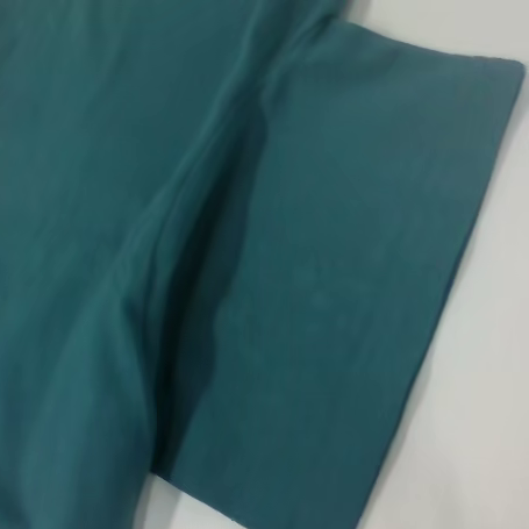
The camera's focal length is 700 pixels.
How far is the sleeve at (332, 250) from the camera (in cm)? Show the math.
Real size: about 19.3 cm
Edges: (241, 523), (402, 43)
Apparent size = sqrt((402 - 241)^2 + (523 - 43)^2) = 506 px
Depth = focal length * real size / apparent size = 700 * 19.3 / 506 = 26.7 cm
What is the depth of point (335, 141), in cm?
27.7
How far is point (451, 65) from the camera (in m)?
0.268
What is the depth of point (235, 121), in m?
0.292
